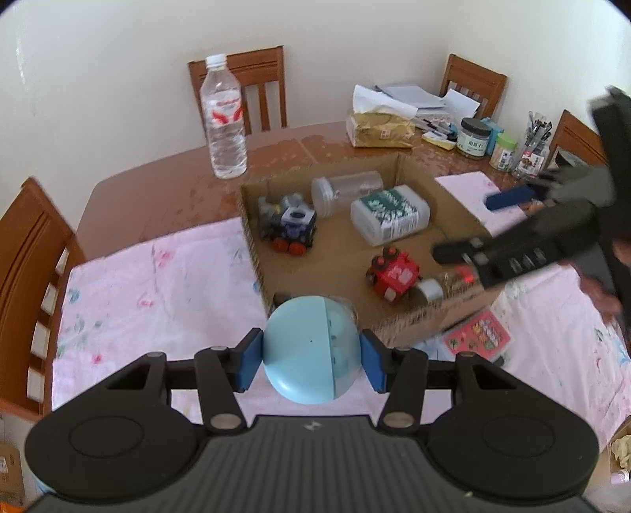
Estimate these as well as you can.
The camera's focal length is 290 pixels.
How far into the scene is the spot at (155,37), counting from the camera? No need to be exact. Say it as you would aloud. -> Seventy-five centimetres.
how about the spot at (290,334), is it farther than 6 centimetres from the camera
Answer yes or no. -> Yes.
Need depth of the spot at (215,246) from the camera. No need to be exact. Say it as you would aloud. -> Thirty-seven centimetres.
